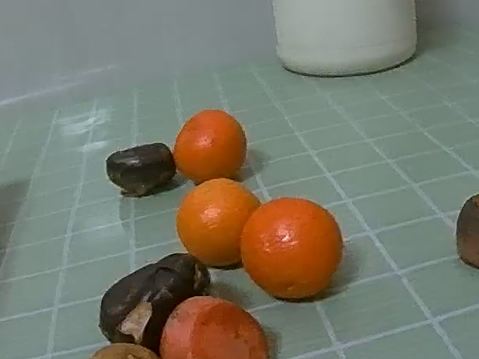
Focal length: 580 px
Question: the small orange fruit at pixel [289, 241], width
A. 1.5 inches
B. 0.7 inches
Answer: A. 1.5 inches

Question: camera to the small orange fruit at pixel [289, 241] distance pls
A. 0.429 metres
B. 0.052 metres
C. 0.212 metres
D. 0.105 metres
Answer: C. 0.212 metres

